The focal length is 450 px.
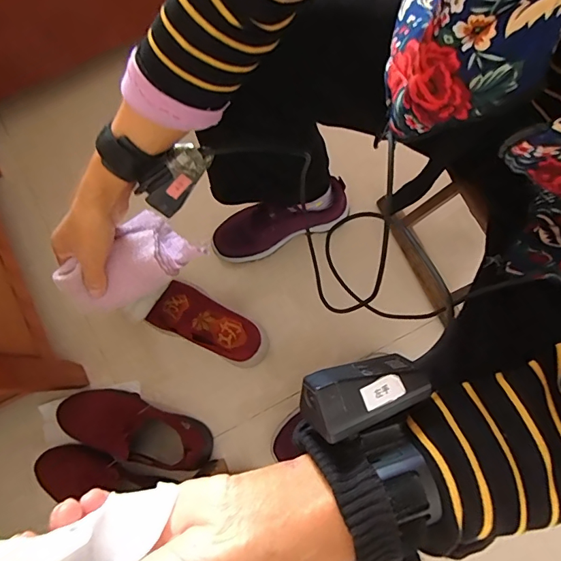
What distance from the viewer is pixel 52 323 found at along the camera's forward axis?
754 mm

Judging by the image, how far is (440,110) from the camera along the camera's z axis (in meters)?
0.287

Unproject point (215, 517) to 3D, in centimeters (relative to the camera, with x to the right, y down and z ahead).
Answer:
(-3.1, 11.3, 21.3)

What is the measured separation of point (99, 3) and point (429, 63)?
0.650 m

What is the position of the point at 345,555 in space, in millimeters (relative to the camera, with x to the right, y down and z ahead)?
(31, 133, 216)

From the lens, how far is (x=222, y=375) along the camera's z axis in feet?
2.478

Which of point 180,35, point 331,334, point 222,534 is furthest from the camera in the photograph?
point 331,334

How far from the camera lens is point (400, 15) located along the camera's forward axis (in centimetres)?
37.9

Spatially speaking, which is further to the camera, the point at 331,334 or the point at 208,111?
the point at 331,334

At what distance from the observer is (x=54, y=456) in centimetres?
68.4

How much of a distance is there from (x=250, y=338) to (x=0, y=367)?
1.080ft

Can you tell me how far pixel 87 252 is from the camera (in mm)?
432

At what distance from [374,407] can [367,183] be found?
60.9 centimetres

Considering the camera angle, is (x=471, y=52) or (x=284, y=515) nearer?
(x=284, y=515)

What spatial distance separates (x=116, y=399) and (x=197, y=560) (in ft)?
1.748

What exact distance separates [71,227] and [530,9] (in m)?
0.389

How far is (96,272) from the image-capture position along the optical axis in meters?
0.452

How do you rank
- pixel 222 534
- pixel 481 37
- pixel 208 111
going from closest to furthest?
pixel 222 534 → pixel 481 37 → pixel 208 111

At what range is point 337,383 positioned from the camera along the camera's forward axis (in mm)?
228

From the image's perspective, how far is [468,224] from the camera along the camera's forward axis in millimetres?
825

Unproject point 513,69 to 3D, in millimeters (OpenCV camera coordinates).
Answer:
(120, -109, 229)

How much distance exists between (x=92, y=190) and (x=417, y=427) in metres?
0.326
